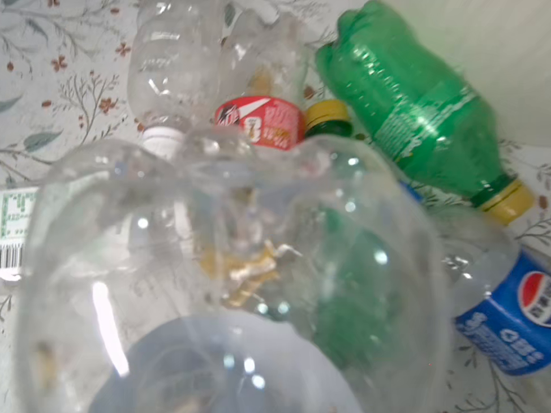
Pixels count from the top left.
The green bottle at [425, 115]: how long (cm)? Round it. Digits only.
15
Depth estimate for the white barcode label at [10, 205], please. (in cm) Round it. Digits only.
24
